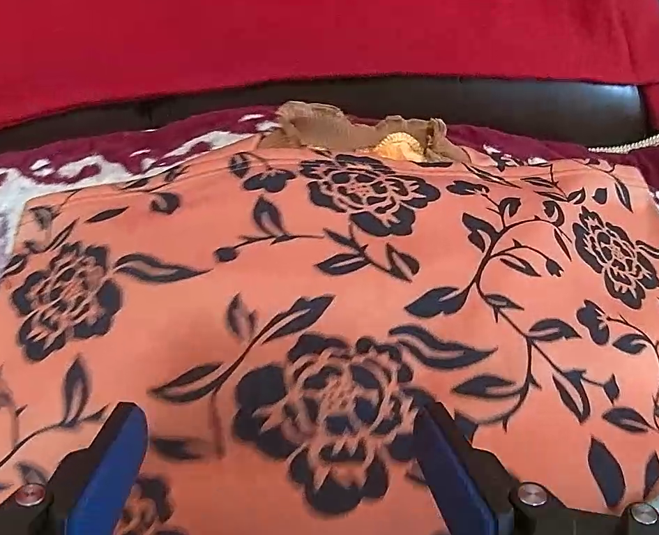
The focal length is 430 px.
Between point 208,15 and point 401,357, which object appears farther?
point 208,15

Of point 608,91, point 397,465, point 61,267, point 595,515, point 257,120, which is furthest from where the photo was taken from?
point 608,91

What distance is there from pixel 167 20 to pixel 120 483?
0.420m

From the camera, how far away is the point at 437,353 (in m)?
0.168

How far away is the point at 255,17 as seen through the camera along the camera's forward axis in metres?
0.369

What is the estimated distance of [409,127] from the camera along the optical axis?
311 mm

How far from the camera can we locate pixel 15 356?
164 mm

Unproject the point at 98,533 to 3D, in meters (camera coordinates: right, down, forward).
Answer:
(-0.046, 0.055, 0.066)

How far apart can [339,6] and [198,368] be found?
379 millimetres

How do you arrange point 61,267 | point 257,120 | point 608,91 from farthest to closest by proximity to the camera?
1. point 608,91
2. point 257,120
3. point 61,267

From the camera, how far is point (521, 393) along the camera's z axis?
0.161 meters

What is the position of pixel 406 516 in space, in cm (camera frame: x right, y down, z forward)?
(2.8, 8.1, 12.3)

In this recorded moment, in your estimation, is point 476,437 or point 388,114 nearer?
point 476,437

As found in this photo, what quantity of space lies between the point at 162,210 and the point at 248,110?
172mm

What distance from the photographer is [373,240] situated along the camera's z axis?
0.207m

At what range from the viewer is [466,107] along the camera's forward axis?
0.426 metres

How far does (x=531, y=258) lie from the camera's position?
0.210 metres

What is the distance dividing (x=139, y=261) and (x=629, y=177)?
36.9 cm

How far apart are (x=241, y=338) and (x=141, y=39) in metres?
0.355

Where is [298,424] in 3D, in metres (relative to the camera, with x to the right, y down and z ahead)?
(-0.010, 0.055, 0.145)

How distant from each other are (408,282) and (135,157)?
260 millimetres

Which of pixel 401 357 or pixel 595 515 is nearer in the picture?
pixel 595 515

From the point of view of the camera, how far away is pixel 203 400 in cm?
15.0
